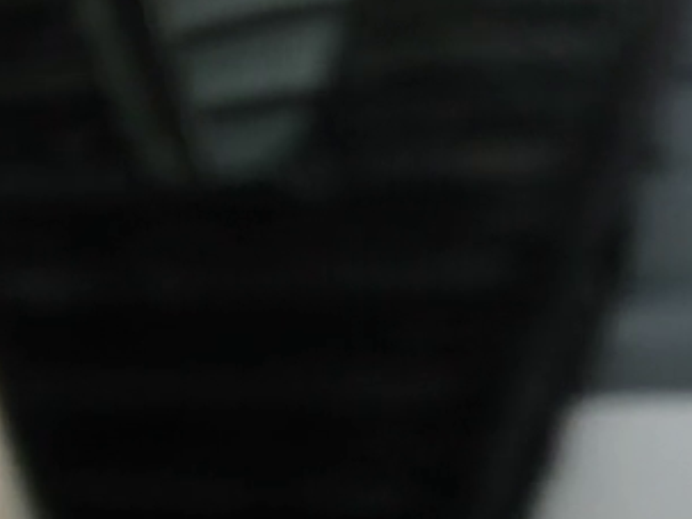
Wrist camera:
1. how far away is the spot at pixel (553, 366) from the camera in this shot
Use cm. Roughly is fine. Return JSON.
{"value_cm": 4}
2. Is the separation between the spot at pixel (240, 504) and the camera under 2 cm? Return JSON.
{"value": false}
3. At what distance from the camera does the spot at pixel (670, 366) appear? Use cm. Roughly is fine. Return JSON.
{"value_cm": 4}
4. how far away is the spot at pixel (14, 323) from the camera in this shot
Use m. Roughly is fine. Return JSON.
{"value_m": 0.04}
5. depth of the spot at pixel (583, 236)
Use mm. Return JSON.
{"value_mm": 36}
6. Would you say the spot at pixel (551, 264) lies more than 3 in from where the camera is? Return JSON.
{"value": false}
